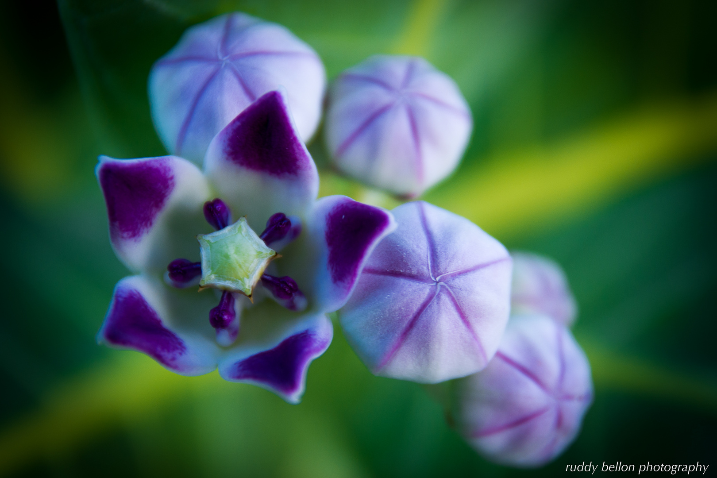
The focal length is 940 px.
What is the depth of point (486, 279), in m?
0.07
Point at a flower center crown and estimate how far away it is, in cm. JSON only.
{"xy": [238, 266], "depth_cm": 7.3}
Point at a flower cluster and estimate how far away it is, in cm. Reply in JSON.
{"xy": [329, 249], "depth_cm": 7.3}
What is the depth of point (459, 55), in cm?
10.1
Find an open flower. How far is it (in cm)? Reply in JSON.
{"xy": [233, 254], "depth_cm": 7.4}
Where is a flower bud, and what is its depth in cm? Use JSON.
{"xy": [430, 297], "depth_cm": 7.2}
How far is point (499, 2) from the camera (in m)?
0.10
